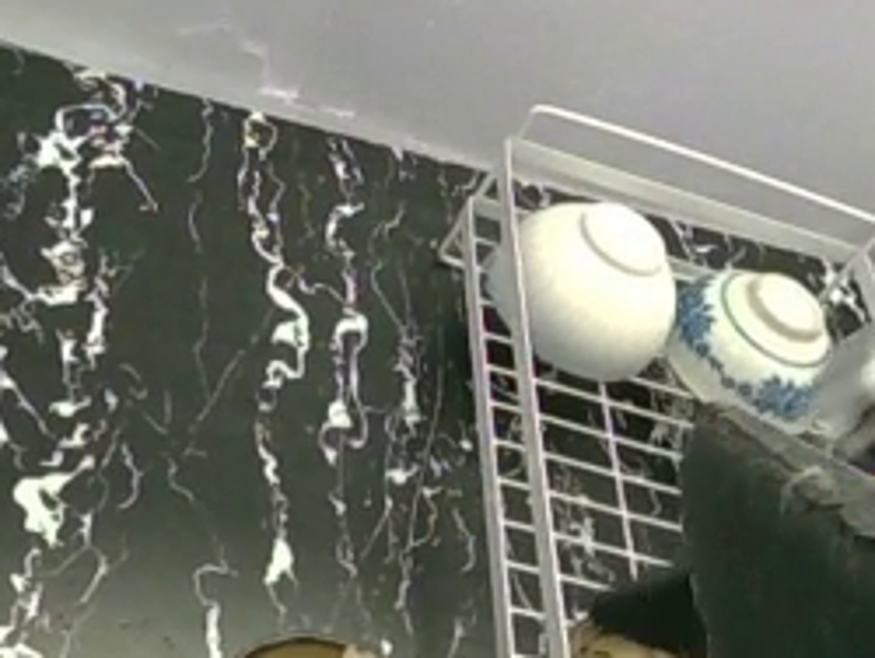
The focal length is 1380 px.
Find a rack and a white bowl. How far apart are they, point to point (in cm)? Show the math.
Rack: at (575, 456), depth ≈ 82.0 cm
White bowl: at (600, 281), depth ≈ 78.8 cm
Gap in the image plane ≈ 10.6 cm
Depth gap = 82.0 - 78.8 = 3.2 cm
Straight-line distance = √(gap in the image plane² + depth gap²) = √(10.6² + 3.2²) = 11.1 cm
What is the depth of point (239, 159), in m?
0.910
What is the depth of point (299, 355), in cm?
80.7
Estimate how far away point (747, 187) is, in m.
1.028
